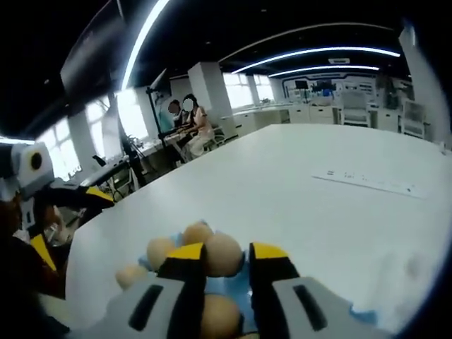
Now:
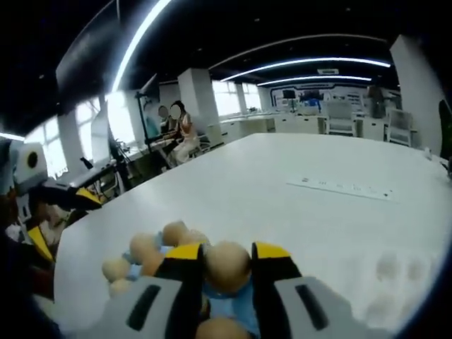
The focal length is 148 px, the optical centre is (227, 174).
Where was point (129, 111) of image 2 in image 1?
[141, 107]
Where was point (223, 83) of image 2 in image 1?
[234, 75]
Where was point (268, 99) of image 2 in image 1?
[280, 90]
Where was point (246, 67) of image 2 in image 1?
[256, 58]
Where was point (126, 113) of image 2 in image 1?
[137, 109]
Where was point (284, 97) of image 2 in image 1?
[297, 87]
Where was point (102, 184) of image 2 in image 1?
[116, 181]
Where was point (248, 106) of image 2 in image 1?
[261, 98]
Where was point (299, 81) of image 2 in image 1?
[311, 71]
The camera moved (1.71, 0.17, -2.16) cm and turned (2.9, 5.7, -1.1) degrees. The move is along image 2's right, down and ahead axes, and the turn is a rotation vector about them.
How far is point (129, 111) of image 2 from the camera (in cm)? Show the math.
In image 1: (141, 107)
Lens distortion: too large to triangulate
Estimated depth ≈ 330.3 cm
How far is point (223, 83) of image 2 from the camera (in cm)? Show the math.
In image 1: (234, 75)
Lens distortion: too large to triangulate
Estimated depth ≈ 497.4 cm
